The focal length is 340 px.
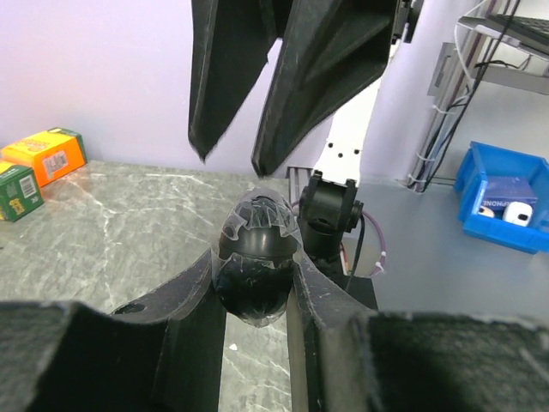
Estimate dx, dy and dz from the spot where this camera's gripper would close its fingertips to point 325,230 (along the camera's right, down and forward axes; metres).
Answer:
(0.084, 0.016, 0.354)

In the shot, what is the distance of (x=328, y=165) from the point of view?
45.9cm

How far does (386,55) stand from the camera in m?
0.15

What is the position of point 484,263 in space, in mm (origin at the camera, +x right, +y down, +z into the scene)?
(371, 98, 585)

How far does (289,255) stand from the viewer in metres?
0.11

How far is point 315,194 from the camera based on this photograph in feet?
1.53

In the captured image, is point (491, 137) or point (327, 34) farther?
point (491, 137)

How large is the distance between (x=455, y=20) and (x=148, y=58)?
59.2 centimetres

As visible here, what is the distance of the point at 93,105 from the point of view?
0.72m

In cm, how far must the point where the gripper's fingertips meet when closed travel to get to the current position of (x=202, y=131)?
5.5

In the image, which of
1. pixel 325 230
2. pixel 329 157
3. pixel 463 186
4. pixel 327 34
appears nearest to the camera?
pixel 327 34

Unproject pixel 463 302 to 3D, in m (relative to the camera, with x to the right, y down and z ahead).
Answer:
(0.290, 0.144, 0.507)

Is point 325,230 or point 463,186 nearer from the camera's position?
point 325,230

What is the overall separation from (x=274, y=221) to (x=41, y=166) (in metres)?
0.68

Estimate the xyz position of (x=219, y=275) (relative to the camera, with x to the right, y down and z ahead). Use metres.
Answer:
(-0.016, 0.020, 0.102)

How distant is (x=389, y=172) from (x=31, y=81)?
0.81 m

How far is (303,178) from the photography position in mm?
771

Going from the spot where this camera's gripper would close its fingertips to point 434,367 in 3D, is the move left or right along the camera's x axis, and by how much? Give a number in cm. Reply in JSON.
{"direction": "right", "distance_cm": 2.1}

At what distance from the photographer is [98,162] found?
2.435ft

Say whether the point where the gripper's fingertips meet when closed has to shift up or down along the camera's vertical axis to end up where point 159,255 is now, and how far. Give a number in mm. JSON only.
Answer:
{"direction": "down", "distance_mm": 57}

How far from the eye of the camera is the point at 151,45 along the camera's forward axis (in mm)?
650

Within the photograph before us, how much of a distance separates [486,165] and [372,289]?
467 millimetres

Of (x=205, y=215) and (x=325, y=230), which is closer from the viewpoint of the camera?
(x=325, y=230)

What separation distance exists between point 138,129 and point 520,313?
793 mm

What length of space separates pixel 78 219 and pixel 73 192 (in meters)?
0.09

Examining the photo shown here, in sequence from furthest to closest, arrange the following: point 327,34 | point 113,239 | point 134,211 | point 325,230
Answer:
point 134,211, point 113,239, point 325,230, point 327,34

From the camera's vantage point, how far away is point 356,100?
432 mm
